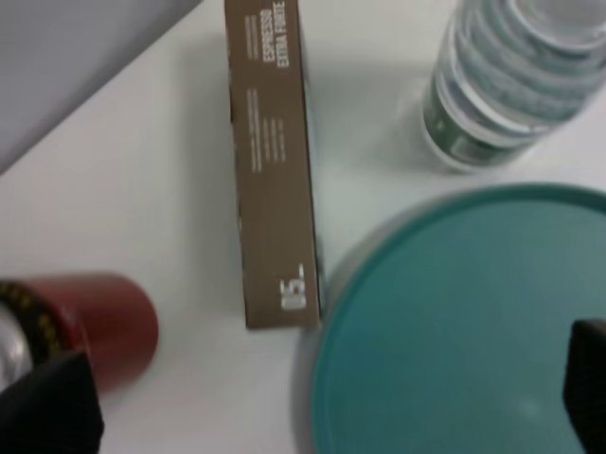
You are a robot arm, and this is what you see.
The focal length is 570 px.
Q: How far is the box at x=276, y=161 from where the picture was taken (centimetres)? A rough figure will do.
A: around 25 centimetres
